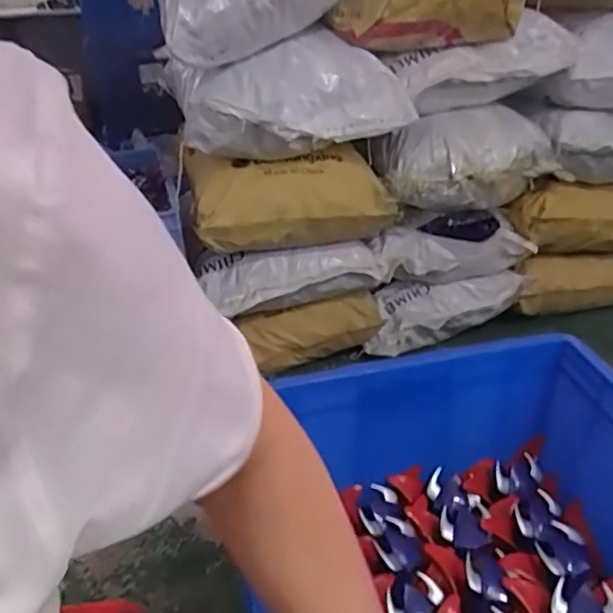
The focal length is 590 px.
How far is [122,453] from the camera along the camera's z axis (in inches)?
7.85

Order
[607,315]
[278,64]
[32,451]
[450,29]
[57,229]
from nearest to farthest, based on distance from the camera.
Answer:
[57,229] → [32,451] → [278,64] → [450,29] → [607,315]

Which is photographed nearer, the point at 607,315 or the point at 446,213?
the point at 446,213

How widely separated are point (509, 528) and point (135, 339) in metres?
0.594

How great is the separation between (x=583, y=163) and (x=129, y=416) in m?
1.449

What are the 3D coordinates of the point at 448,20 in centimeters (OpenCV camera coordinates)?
(29.9, -60.4, 124.4)

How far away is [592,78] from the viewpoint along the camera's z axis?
135.6 cm

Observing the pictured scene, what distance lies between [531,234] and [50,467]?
1478 mm

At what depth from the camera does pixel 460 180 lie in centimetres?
131.6

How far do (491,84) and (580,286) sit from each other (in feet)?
2.096

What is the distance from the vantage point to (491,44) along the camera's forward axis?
1.301 meters

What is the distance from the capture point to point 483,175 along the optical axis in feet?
4.435

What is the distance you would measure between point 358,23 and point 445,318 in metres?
0.725

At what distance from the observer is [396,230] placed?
1462 mm

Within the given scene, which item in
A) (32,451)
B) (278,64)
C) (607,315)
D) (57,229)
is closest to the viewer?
(57,229)

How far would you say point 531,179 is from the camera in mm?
1424

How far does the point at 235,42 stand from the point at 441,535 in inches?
35.17

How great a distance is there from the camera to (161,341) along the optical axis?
0.199m

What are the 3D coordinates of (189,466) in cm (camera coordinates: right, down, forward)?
(-4.6, 6.3, 23.0)

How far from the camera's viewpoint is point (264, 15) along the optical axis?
1074mm

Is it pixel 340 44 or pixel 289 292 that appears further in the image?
pixel 289 292

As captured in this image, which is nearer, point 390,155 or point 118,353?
point 118,353

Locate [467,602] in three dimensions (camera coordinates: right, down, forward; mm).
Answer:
(160, 294, 584)
